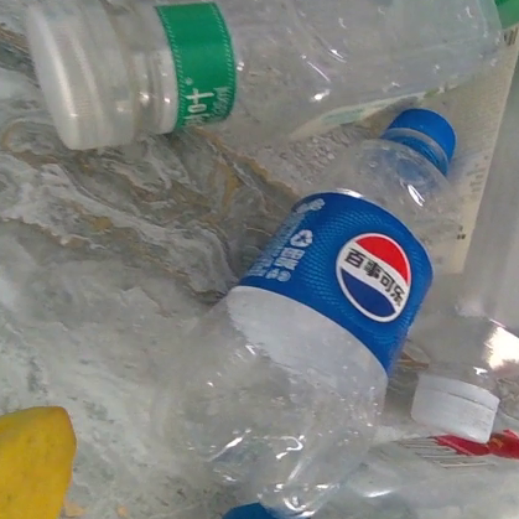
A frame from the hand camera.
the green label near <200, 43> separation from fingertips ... 10.6 cm
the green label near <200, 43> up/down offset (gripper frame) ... up: 6.5 cm
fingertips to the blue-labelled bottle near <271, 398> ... 3.2 cm
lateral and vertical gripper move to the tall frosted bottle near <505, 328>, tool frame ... right: 6.7 cm, then down: 2.6 cm
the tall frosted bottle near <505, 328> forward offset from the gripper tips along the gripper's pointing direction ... 7.3 cm
